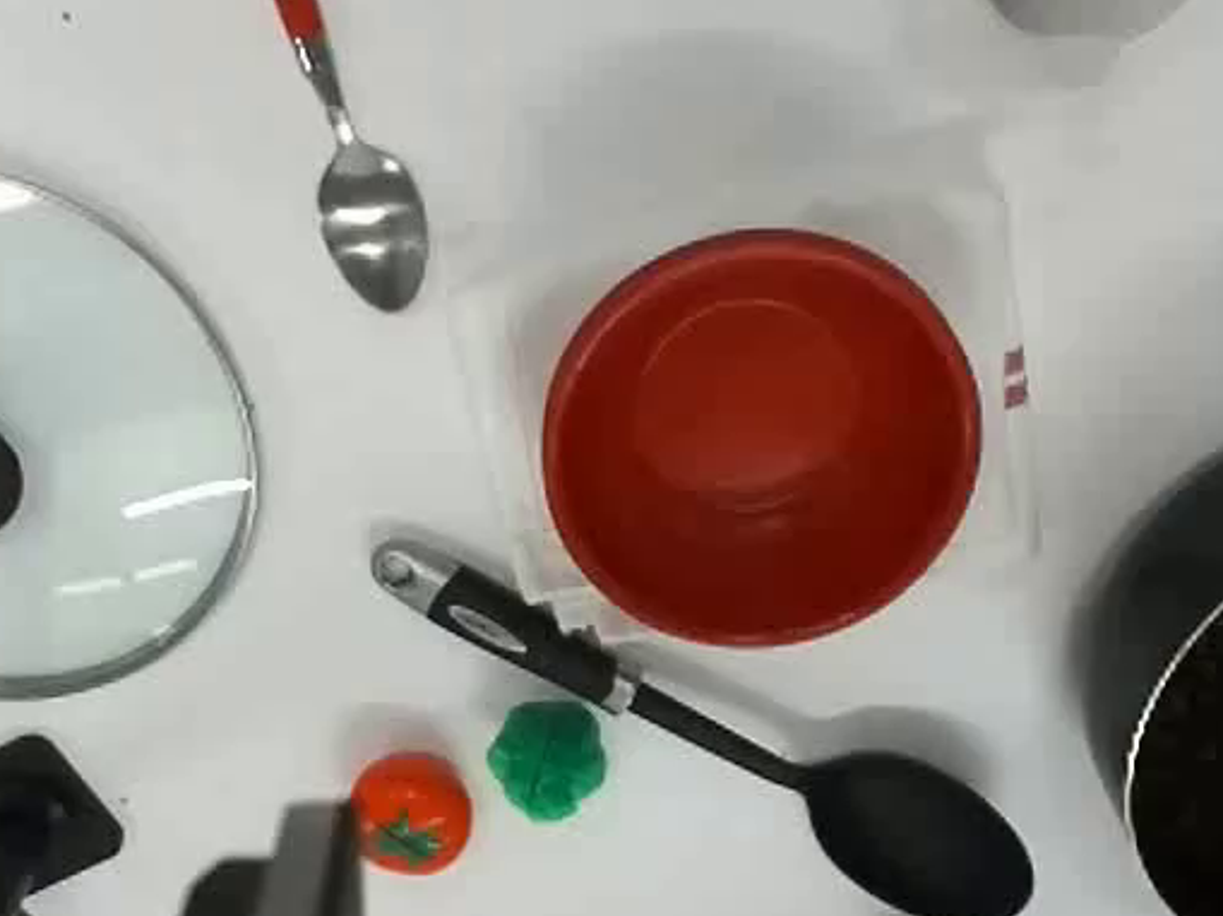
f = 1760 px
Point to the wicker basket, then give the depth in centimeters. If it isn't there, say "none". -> none
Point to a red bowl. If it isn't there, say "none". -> (767, 433)
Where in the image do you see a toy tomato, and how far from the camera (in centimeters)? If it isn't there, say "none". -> (409, 809), 80 cm
